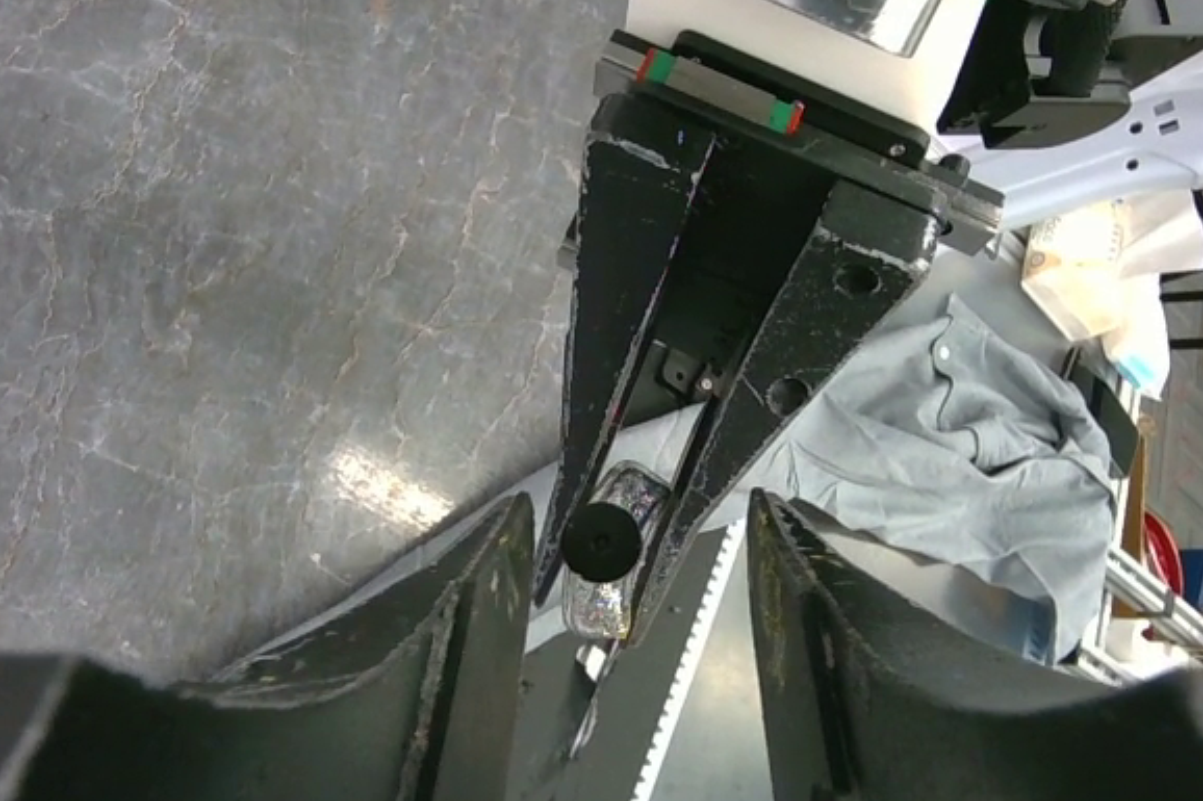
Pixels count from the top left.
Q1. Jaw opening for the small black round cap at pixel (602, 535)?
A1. About 17 mm

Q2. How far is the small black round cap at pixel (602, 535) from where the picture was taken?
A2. About 179 mm

